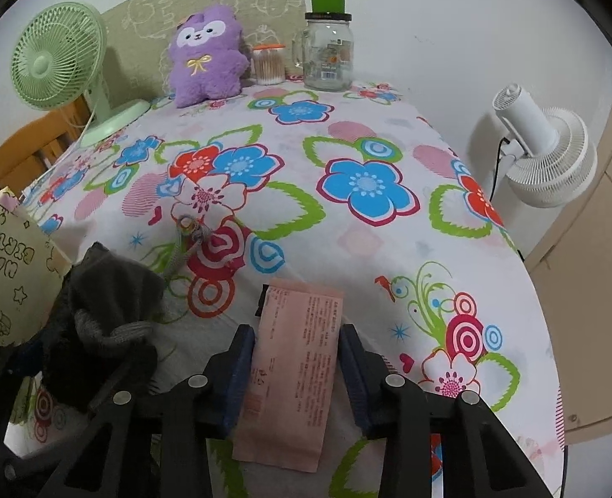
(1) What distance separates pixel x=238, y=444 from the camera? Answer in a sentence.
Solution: The camera sees pixel x=238, y=444 at a depth of 8.8 cm.
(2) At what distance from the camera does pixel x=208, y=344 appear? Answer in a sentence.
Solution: In camera coordinates, pixel x=208, y=344 has a depth of 12.3 cm.
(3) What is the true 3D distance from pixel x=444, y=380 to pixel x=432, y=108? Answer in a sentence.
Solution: Pixel x=432, y=108 lies at a distance from pixel x=444, y=380 of about 62.1 cm.
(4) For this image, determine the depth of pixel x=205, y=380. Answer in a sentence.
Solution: From where the picture was taken, pixel x=205, y=380 is about 7.2 cm away.
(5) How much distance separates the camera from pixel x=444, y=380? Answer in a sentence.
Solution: From where the picture was taken, pixel x=444, y=380 is about 10.7 cm away.
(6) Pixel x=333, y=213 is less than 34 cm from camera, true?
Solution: Yes
